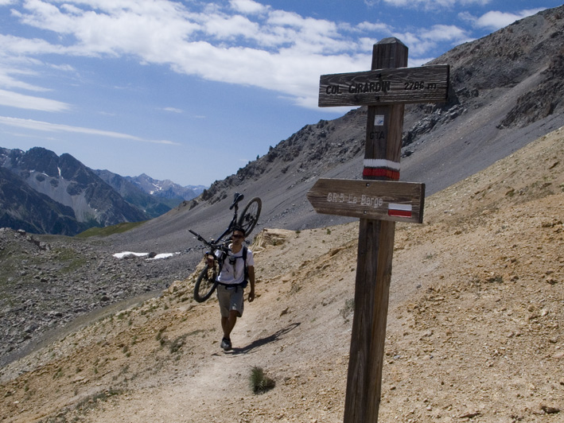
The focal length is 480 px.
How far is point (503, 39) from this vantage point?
233 feet

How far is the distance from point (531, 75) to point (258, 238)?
53.6 meters

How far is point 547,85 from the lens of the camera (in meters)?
47.1

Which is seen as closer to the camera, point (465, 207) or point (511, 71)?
point (465, 207)

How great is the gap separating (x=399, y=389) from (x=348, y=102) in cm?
359

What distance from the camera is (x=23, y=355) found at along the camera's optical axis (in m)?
25.7

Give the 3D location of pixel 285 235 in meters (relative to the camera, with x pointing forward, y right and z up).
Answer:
(21.66, 0.18, -1.10)

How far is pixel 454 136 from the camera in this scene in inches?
2126

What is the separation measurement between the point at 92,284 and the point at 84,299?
6.56m

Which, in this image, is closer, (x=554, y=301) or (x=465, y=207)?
(x=554, y=301)

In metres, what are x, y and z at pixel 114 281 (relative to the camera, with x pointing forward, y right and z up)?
(43.37, -15.27, -6.33)

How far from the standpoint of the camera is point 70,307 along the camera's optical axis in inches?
1364

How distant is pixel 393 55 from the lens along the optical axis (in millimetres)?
4407

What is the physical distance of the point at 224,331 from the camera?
33.2 feet

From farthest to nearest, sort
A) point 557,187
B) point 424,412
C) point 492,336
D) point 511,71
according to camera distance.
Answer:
1. point 511,71
2. point 557,187
3. point 492,336
4. point 424,412

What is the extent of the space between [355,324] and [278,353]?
458 cm

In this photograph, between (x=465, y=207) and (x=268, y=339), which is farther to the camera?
(x=465, y=207)

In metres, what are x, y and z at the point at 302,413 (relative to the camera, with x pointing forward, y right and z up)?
(6.08, 0.26, -2.55)

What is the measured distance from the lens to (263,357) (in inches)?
346

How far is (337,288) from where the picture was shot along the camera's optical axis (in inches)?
434

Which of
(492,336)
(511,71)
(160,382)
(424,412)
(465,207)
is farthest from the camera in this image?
(511,71)

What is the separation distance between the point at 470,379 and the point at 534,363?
0.77m

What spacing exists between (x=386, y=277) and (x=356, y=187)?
2.83ft
